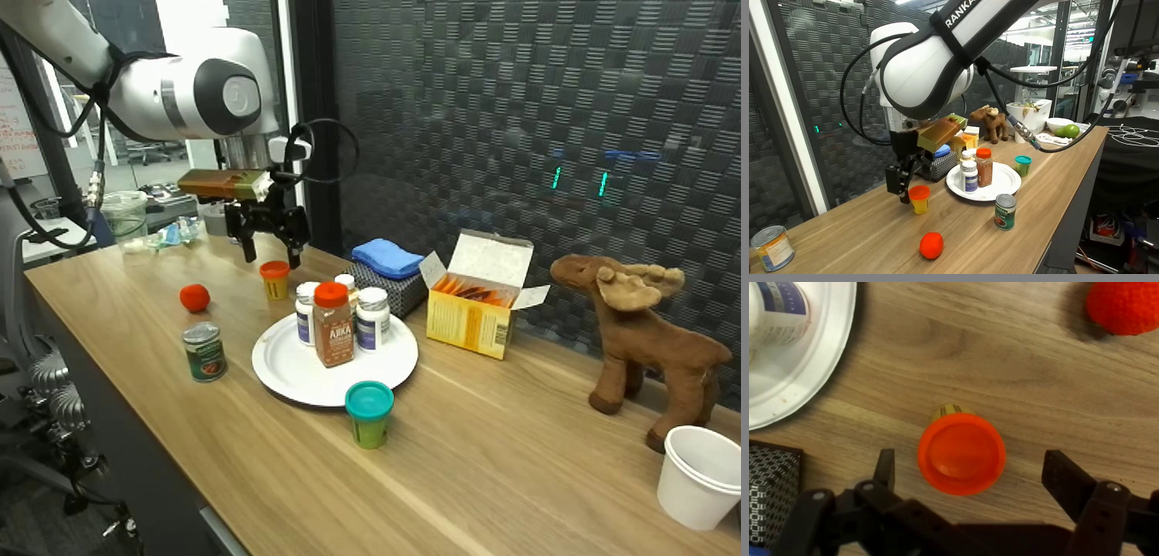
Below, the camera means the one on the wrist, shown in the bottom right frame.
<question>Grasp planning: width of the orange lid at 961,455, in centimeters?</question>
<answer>5.2</answer>
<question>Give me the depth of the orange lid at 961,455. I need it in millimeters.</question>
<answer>164</answer>
